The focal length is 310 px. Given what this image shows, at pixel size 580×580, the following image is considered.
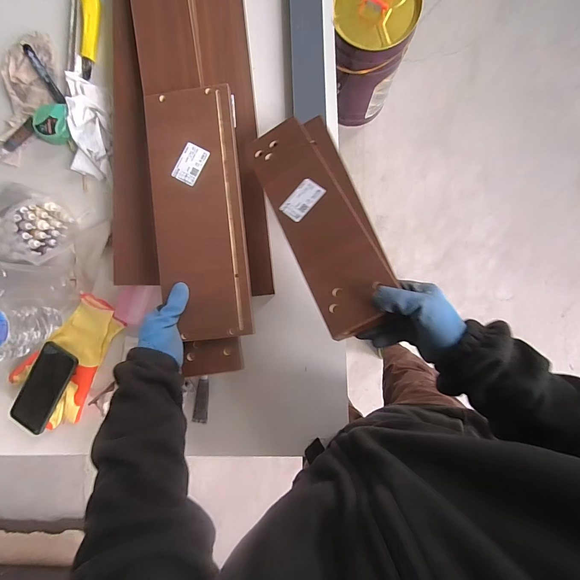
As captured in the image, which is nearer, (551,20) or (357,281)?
(357,281)

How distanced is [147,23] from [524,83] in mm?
1600

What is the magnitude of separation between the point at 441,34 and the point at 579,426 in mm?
1772

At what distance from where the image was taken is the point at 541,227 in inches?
52.76

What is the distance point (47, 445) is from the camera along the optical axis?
2.039 feet

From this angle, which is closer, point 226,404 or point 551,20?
point 226,404

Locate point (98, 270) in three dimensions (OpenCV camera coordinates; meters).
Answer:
(-0.373, -0.037, 0.609)

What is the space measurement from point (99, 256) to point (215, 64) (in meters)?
0.427

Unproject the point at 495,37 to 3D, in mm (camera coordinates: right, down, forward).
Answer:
(881, -1085, 1345)

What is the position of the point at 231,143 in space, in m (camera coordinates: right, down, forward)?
(-0.093, -0.233, 0.497)

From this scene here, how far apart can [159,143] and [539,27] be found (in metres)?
1.782

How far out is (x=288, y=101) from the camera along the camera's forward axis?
0.587 metres

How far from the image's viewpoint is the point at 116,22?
56.3cm

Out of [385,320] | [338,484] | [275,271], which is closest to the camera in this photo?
[338,484]

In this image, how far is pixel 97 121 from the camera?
0.593m

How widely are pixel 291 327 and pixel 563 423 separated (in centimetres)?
39.8

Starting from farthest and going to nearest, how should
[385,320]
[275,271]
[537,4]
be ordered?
[537,4] > [275,271] > [385,320]

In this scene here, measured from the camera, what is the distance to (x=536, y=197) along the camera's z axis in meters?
1.337

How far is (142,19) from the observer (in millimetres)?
538

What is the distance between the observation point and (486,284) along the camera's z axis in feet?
4.456

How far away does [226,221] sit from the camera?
1.611 feet

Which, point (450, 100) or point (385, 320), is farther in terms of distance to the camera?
point (450, 100)

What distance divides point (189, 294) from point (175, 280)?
0.031 meters
